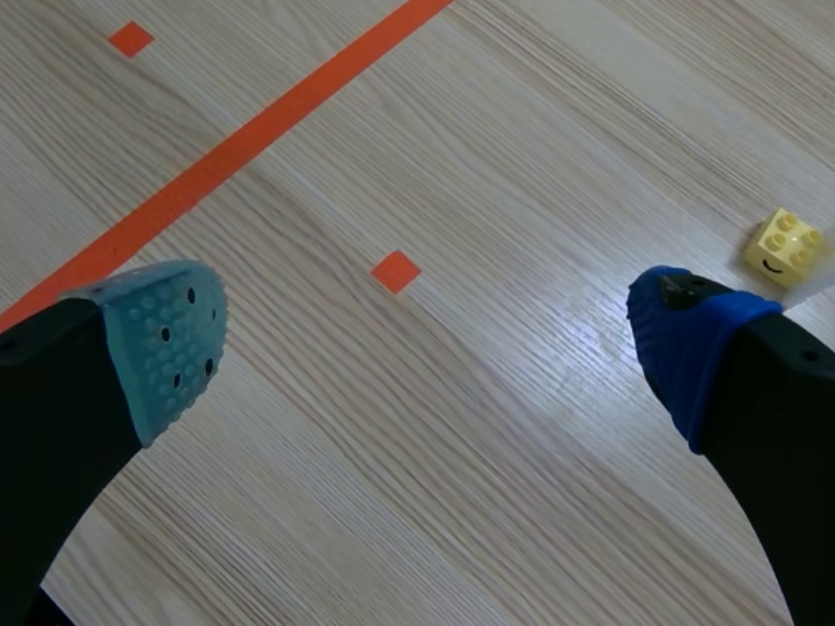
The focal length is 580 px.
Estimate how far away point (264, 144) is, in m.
0.334
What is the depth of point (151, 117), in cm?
32.9
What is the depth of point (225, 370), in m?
0.287
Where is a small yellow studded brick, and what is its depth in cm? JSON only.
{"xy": [783, 249], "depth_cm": 34.0}
